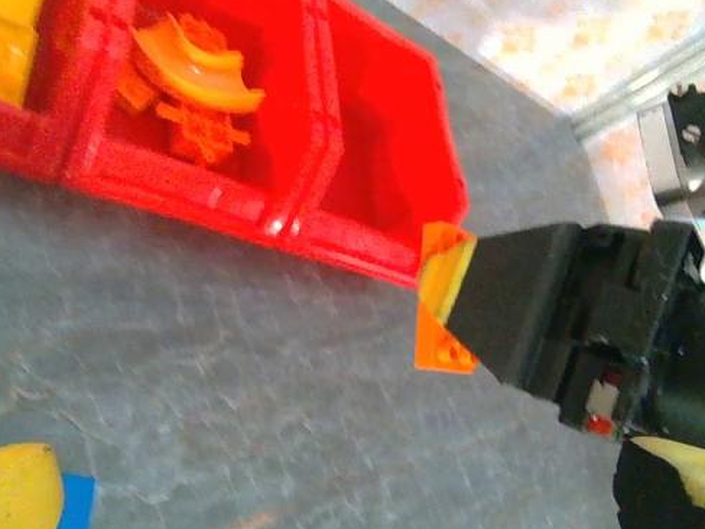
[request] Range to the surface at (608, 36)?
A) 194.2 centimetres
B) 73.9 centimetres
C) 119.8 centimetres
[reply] B)
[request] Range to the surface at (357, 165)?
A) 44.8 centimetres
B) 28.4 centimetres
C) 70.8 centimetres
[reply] A)
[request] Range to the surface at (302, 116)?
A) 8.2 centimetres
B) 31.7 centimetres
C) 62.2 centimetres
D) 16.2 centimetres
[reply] B)
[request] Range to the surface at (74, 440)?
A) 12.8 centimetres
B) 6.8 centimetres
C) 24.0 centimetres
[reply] C)
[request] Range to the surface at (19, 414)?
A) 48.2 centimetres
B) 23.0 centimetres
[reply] B)
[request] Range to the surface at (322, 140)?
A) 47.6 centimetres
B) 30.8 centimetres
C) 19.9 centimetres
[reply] B)
